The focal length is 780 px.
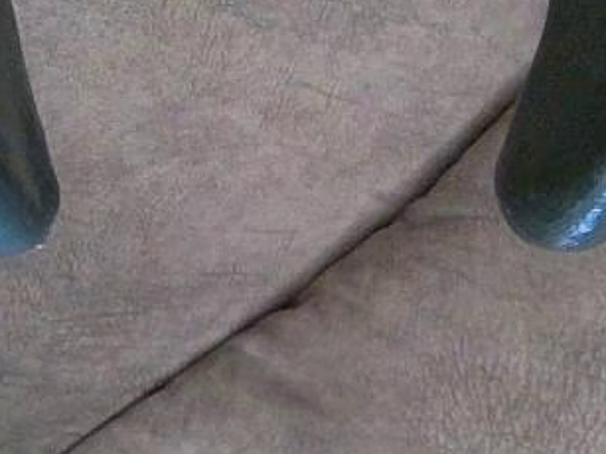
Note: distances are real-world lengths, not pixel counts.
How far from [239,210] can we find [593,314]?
0.474ft

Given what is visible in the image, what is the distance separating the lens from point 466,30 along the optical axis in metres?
0.32

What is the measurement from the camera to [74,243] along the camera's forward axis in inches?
12.69

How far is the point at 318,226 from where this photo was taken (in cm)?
34.9

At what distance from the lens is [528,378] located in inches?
11.84

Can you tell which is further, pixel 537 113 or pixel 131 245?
pixel 131 245

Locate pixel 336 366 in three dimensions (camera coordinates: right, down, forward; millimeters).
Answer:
(14, 60, 336)

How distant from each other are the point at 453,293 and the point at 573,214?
0.747 feet

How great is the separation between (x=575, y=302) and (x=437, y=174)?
8.7 centimetres

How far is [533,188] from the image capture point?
96mm

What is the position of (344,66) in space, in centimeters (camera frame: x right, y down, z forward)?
(1.6, -6.2, 30.9)

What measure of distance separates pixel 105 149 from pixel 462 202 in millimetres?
145

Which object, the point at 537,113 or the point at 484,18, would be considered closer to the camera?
the point at 537,113

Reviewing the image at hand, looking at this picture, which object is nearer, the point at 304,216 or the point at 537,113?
the point at 537,113

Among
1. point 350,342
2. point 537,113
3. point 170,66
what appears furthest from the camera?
point 350,342

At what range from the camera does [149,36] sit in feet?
0.92

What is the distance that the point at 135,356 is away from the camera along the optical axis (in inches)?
14.68

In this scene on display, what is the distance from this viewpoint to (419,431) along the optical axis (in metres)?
0.32

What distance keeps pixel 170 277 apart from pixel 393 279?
9.8 cm

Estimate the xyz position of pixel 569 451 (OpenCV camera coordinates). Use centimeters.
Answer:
(10.1, 8.5, 30.0)

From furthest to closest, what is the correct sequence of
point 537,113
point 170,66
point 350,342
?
point 350,342
point 170,66
point 537,113

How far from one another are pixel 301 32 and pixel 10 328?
0.18 metres

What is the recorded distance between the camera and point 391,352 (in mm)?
324
